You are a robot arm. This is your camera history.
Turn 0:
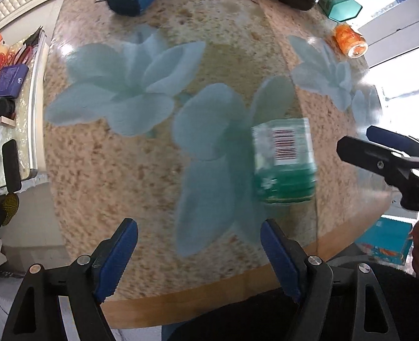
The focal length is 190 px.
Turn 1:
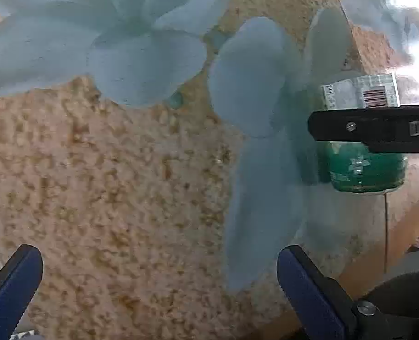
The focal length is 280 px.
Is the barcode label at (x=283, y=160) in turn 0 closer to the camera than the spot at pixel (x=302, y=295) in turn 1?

no

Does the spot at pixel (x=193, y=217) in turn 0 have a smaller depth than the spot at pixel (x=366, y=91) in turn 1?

no

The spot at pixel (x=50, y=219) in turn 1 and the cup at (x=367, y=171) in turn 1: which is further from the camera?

the cup at (x=367, y=171) in turn 1

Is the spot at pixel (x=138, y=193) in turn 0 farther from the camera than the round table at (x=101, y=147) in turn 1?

yes

